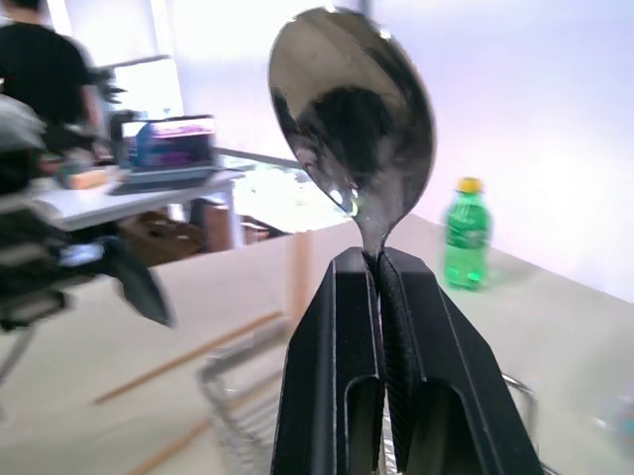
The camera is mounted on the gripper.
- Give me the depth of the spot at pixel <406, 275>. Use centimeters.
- Approximately 8.0cm.
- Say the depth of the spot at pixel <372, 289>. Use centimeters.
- That's 7.7cm.
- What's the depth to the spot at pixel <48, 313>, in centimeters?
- About 22.5cm.
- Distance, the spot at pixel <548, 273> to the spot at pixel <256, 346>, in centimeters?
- About 51.5cm, straight-line.
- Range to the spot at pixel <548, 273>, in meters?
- Around 0.588m.
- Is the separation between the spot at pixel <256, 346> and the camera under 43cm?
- yep
